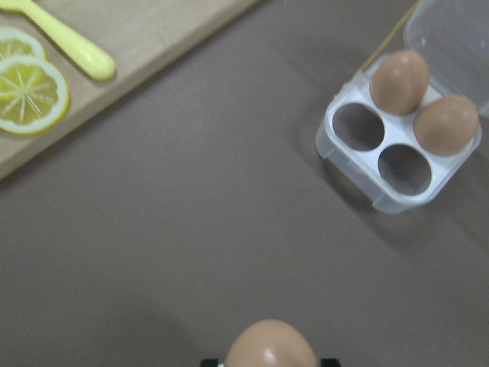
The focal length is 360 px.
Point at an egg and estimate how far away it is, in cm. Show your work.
Location: (399, 82)
Endpoints: (377, 69), (425, 93)
Span in pixels = sqrt((425 - 377)^2 + (93 - 69)^2) = 54 px
Real span ≈ 4.1 cm
Depth = focal length * real span / span in pixels = 360 * 4.1 / 54 = 27.3 cm
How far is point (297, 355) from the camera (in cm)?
15.5
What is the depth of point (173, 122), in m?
0.296
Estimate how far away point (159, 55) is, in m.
0.296
